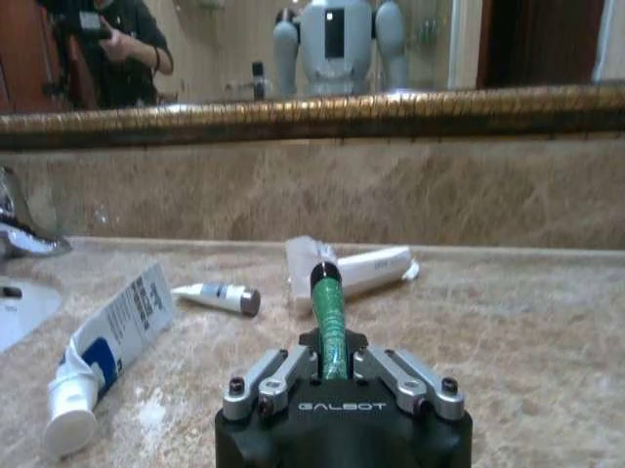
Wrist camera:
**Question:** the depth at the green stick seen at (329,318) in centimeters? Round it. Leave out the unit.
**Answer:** 21

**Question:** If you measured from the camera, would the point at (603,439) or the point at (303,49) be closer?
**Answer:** point at (603,439)

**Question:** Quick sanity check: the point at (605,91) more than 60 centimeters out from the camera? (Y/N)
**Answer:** N

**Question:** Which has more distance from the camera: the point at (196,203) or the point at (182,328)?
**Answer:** point at (196,203)

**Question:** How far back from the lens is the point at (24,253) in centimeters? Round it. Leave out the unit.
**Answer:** 54

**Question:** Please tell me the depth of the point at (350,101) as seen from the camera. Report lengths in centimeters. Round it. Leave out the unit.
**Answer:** 47

